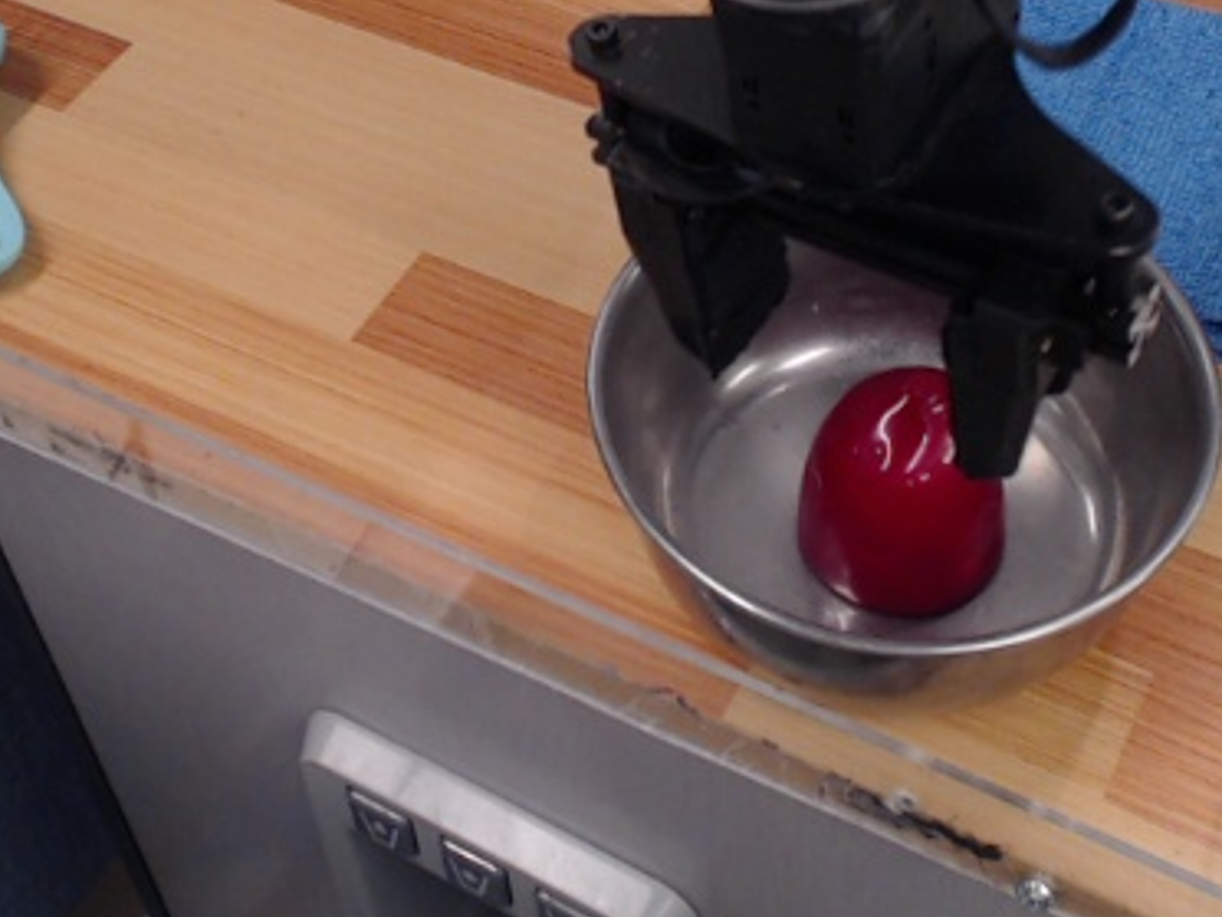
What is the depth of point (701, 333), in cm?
35.6
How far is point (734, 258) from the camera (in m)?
0.353
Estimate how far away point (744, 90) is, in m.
0.299
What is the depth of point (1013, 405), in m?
0.313
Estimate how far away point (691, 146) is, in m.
0.334
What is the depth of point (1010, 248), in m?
0.303
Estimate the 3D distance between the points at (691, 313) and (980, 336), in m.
0.064
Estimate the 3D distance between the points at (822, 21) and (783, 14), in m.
0.005
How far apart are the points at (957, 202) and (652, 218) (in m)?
0.060
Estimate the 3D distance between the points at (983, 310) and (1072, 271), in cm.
1.5
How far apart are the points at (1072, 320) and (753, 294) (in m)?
0.076
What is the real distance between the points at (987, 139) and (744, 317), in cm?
7.7
